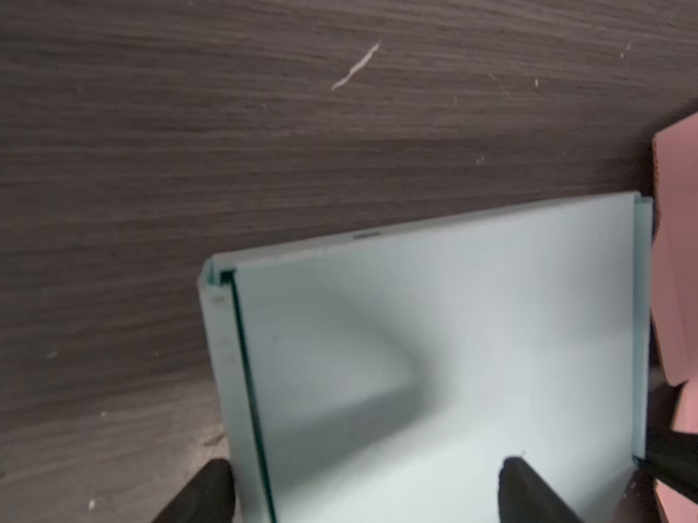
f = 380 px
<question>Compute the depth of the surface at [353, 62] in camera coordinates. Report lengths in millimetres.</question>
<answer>133 millimetres</answer>
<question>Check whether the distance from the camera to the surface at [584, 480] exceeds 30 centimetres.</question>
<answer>no</answer>
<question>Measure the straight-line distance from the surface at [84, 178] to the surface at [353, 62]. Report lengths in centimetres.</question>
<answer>9.0 centimetres</answer>
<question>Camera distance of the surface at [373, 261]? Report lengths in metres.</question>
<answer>0.097 metres</answer>
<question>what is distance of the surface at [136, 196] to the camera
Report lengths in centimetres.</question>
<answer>11.5 centimetres</answer>
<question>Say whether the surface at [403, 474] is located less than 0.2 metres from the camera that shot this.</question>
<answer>yes</answer>
